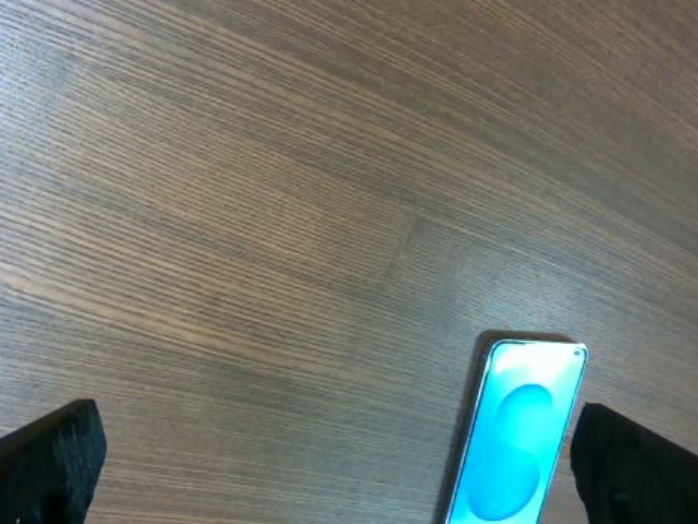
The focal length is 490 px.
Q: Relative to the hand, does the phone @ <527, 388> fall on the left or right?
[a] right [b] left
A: a
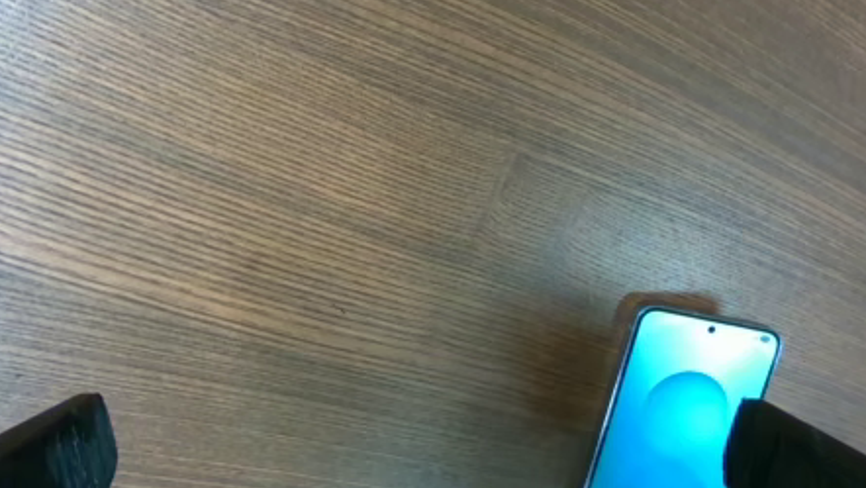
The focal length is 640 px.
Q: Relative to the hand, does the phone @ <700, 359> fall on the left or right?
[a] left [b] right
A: b
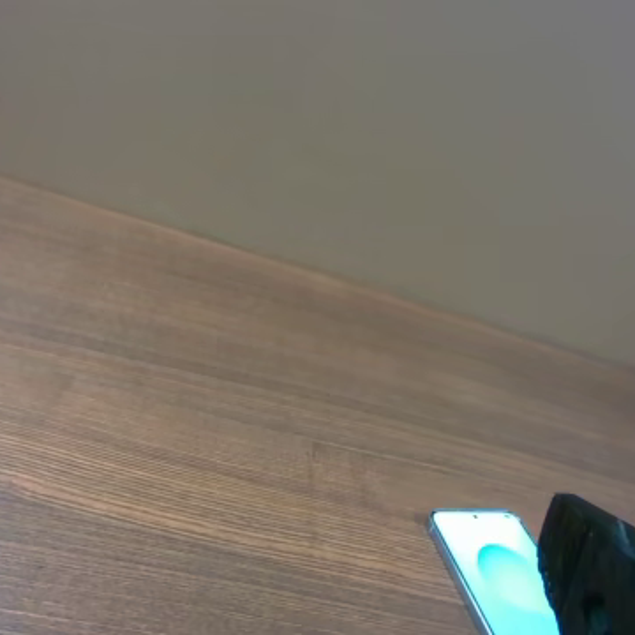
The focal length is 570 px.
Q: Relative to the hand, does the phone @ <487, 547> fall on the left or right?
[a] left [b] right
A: b
